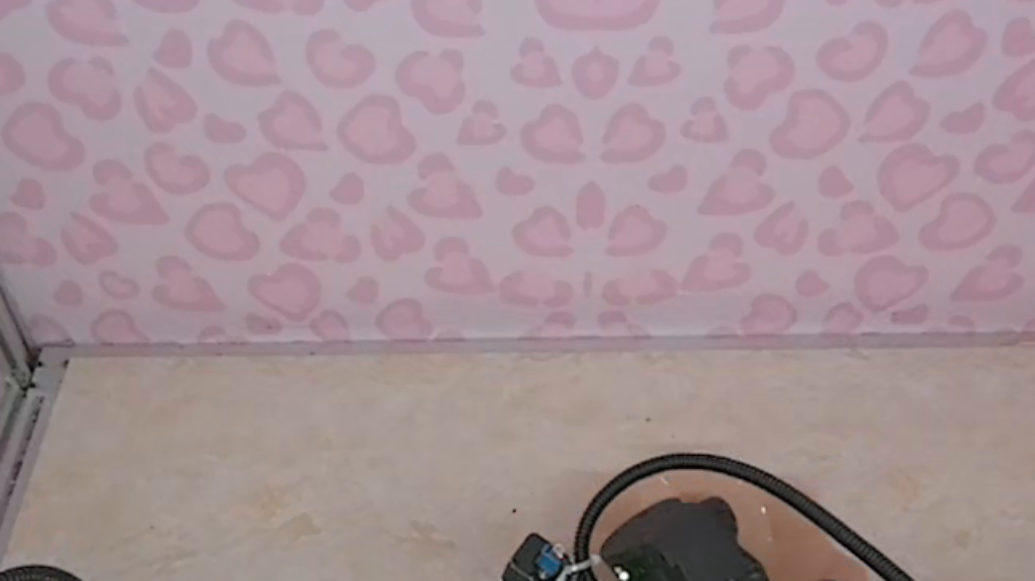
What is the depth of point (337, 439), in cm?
116.4
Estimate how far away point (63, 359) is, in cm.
124.7
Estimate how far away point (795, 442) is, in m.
1.160
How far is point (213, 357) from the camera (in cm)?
124.3
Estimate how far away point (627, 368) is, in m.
1.224
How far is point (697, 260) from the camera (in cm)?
119.4
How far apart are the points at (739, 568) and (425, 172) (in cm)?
59.4
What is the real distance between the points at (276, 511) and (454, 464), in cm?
17.2
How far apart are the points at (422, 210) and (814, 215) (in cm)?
37.6
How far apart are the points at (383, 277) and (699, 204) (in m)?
0.320
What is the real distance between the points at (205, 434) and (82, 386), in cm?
14.7
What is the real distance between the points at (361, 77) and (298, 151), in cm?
10.0
